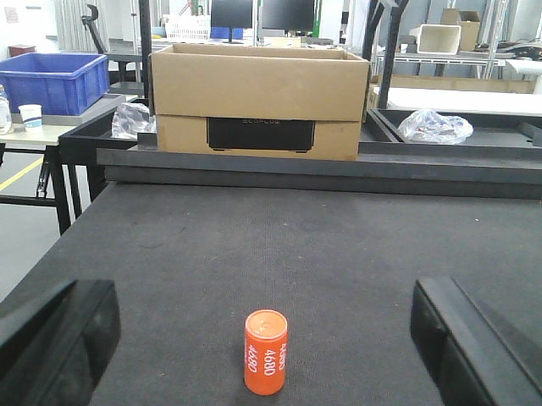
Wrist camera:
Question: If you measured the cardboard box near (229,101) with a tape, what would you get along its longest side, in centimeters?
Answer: 45.2

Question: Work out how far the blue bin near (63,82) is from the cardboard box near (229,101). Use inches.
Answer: 32.9

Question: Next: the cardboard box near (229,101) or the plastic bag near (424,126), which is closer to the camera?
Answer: cardboard box

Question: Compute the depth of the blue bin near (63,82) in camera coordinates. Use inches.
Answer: 57.0

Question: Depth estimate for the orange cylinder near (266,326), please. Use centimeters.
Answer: 44.8

